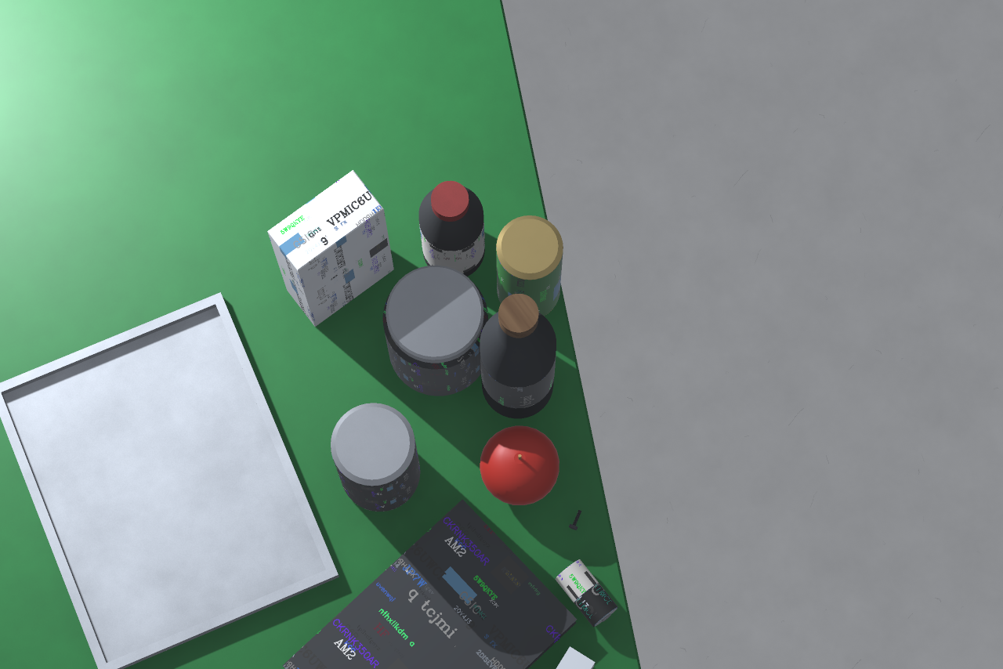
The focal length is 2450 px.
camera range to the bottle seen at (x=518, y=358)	1.88 metres
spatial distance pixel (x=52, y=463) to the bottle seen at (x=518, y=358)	0.42 metres
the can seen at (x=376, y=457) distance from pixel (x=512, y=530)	0.17 metres
